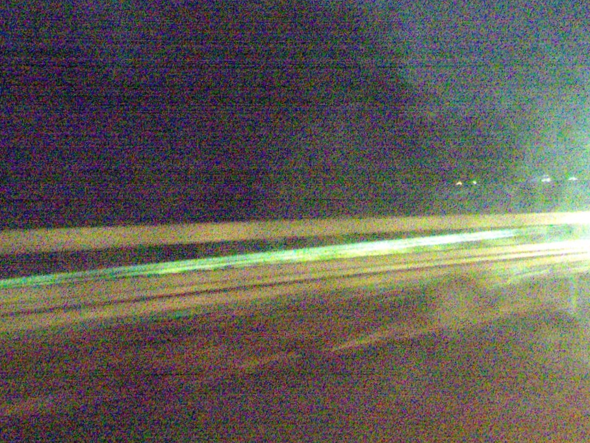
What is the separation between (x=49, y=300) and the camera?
19131 millimetres

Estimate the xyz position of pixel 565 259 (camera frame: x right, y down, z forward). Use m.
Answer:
(3.84, 0.50, 9.30)

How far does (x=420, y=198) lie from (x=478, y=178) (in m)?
4.12

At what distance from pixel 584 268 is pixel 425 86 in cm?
3230

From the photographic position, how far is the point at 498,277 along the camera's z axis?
29.0 ft

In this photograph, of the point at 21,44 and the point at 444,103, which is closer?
the point at 21,44

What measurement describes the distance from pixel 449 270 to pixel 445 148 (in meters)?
32.8

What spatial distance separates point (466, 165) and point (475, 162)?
4.12 ft

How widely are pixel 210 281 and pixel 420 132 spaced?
76.8ft

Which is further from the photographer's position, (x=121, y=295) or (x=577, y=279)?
(x=121, y=295)

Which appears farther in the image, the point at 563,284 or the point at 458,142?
the point at 458,142

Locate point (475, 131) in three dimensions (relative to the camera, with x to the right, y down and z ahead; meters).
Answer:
(10.66, -5.13, 38.21)

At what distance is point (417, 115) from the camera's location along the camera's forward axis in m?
39.7

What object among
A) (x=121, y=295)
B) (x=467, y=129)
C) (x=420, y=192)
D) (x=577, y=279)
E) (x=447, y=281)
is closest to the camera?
(x=447, y=281)

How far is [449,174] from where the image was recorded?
39.6 metres

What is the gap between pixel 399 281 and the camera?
771 centimetres

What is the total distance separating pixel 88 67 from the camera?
46.2 meters

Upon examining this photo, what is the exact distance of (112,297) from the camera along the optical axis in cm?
1951

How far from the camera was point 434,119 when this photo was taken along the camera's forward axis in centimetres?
3845

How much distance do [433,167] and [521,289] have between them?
3192cm

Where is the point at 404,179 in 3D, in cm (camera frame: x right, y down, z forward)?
(698, -262, 4122)

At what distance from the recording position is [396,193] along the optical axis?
41.3m

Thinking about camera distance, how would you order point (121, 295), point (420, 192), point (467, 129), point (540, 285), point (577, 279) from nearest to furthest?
point (540, 285), point (577, 279), point (121, 295), point (467, 129), point (420, 192)
